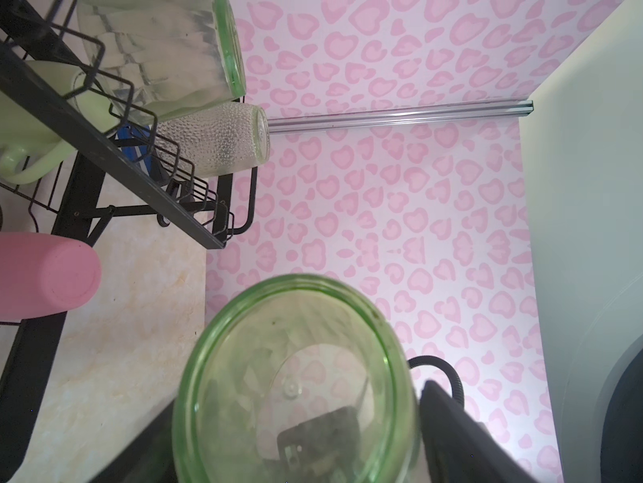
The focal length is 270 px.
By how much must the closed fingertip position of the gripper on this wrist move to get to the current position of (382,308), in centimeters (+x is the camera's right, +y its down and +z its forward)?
(18.0, 13.0, 70.0)

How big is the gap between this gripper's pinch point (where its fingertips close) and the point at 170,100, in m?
0.21

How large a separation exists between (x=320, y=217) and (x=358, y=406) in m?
0.76

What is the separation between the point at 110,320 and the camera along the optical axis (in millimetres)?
423

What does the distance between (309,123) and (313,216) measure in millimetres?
267

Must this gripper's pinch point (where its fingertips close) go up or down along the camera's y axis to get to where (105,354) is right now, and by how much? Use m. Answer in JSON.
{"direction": "down", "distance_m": 0.116}

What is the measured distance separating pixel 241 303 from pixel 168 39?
19.0 cm

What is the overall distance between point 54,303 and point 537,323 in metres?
1.01

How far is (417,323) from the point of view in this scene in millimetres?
788

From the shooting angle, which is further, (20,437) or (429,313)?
(429,313)

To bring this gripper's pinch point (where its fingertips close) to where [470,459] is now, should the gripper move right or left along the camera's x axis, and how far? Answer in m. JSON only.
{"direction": "right", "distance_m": 0.040}

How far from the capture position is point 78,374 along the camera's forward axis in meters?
0.37

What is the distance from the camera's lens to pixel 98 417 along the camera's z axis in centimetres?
39.5

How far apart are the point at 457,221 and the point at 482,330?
295 mm

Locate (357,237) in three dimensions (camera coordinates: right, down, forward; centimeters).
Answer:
(10.5, -1.1, 81.7)

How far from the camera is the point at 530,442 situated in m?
0.74

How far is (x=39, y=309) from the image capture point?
0.22m

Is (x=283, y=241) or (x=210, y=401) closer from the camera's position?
(x=210, y=401)

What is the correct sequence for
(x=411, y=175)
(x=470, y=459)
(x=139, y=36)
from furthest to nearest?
1. (x=411, y=175)
2. (x=139, y=36)
3. (x=470, y=459)

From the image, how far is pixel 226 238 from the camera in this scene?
28.6 cm

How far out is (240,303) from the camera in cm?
7.8

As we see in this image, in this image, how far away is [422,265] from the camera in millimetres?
804

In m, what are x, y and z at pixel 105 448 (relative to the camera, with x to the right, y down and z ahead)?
(-0.339, 0.303, 0.408)

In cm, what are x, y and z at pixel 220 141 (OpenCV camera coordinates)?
(-9.8, -9.0, 25.5)

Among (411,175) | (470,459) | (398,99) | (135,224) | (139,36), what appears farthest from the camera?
(411,175)

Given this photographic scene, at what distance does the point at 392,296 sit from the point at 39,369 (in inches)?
28.65
